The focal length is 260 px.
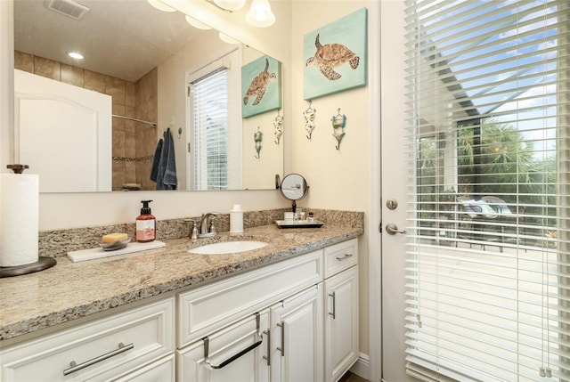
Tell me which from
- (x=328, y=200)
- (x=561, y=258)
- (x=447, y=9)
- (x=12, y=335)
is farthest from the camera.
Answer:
(x=328, y=200)

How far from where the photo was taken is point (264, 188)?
1.73 meters

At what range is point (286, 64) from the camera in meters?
1.89

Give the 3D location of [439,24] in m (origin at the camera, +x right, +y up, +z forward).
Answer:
(0.73, 0.79, 1.21)

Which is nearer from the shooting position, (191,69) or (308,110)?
(191,69)

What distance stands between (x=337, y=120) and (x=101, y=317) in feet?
4.90

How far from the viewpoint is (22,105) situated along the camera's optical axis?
2.99ft

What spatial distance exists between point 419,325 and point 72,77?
191cm

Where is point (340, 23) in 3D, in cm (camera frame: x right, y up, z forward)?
(35, 105, 161)

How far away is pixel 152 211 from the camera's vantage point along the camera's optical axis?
1223 millimetres

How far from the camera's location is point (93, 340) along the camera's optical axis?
0.57 meters

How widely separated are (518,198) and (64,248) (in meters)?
1.78

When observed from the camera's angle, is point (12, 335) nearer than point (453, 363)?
Yes

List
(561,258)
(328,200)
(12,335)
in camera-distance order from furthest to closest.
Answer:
(328,200) > (561,258) > (12,335)

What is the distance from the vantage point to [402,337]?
4.51 feet

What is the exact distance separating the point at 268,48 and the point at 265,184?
944mm

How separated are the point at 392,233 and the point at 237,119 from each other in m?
1.14

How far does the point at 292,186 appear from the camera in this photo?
1.78 metres

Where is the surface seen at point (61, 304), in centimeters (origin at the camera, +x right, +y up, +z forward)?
(-47, -24, 54)

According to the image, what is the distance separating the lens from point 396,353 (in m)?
1.40

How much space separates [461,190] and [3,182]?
1688mm

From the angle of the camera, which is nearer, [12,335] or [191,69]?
[12,335]

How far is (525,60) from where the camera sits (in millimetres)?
1019
